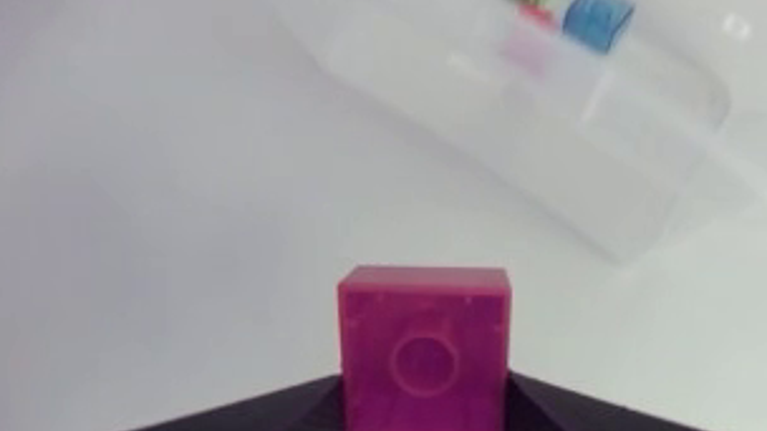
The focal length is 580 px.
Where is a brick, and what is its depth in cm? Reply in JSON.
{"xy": [422, 349], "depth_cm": 9.7}
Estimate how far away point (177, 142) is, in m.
0.342
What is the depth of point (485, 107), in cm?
32.3
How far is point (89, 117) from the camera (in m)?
0.359
